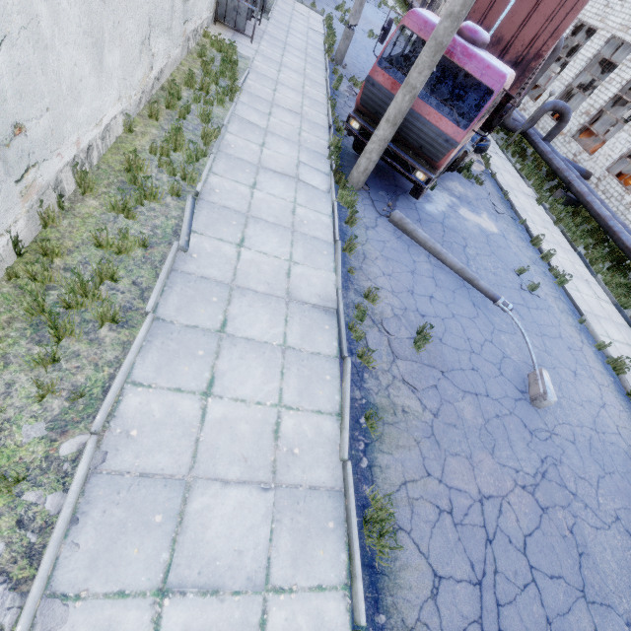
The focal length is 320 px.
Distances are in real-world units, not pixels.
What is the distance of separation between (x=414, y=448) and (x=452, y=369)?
2114mm

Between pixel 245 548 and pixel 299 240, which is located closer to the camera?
pixel 245 548

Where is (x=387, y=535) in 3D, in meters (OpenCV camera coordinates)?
(0.89, 2.69, 3.86)

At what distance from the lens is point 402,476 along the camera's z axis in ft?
15.3

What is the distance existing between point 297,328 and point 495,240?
9249 millimetres

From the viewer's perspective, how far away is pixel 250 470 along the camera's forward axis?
3.92 meters

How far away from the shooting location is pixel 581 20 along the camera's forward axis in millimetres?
24281

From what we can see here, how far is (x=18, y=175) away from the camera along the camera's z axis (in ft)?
12.7

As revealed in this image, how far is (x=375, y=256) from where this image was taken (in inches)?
300

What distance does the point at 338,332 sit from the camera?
575 centimetres

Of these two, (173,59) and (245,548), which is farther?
(173,59)

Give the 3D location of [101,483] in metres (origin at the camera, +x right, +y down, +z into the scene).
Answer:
(-2.24, 1.75, 3.29)

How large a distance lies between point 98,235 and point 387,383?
17.5ft

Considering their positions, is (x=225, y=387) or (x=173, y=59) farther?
(x=173, y=59)

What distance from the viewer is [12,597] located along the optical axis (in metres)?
2.65

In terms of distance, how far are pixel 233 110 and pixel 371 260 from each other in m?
5.95

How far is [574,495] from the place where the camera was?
19.1 ft

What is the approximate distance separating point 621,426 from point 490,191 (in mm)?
10110

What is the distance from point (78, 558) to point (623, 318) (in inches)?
647

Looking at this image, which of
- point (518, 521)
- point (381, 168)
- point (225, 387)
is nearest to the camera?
point (225, 387)

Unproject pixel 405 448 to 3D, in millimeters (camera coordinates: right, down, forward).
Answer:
(1421, 2088, 4969)

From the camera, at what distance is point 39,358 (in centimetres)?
355

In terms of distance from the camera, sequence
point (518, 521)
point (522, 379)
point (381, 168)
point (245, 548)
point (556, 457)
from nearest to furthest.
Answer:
1. point (245, 548)
2. point (518, 521)
3. point (556, 457)
4. point (522, 379)
5. point (381, 168)
